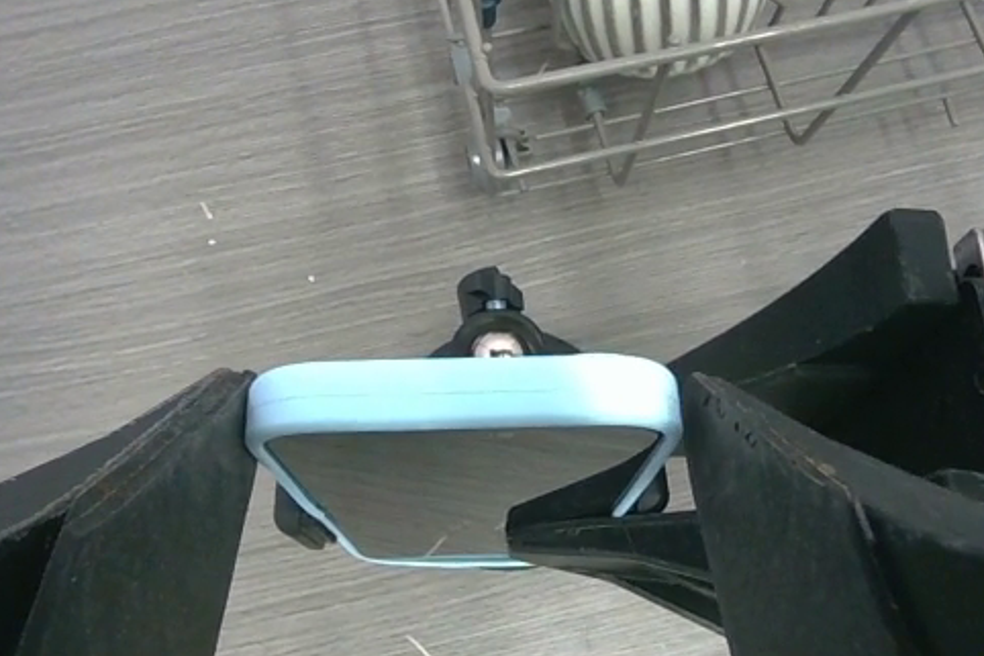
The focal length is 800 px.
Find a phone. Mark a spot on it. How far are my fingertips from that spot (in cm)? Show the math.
Where the fingertips would meet: pixel (471, 395), depth ≈ 14.9 cm
Phone: pixel (409, 456), depth ≈ 14.1 cm
Forward = object depth − fingertip depth = 14.1 − 14.9 = -0.8 cm
Right of the fingertips ≈ -1.1 cm
Down from the fingertips ≈ 1.0 cm
Straight-line distance = √(forward² + right² + down²) = √((-0.8)² + (-1.1)² + 1.0²) = 1.7 cm
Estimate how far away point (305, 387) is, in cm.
12.9
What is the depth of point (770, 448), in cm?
10.7
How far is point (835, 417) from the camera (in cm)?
19.4
